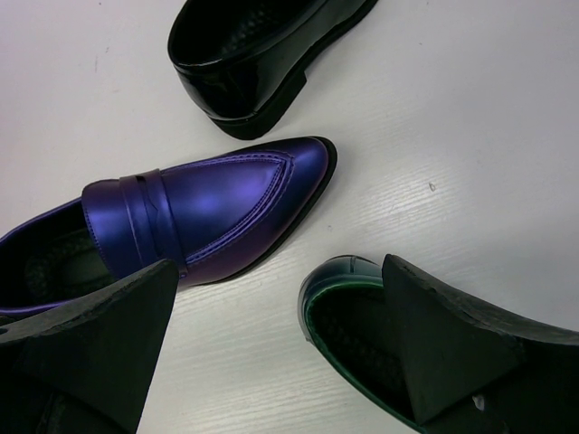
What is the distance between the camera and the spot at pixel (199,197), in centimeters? 26.9 centimeters
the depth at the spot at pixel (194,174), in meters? 0.274 meters
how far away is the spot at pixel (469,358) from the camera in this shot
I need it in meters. 0.078 meters
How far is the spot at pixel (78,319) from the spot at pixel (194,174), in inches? 7.9 inches
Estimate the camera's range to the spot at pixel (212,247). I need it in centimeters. 27.3 centimeters
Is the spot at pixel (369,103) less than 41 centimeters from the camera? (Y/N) Y
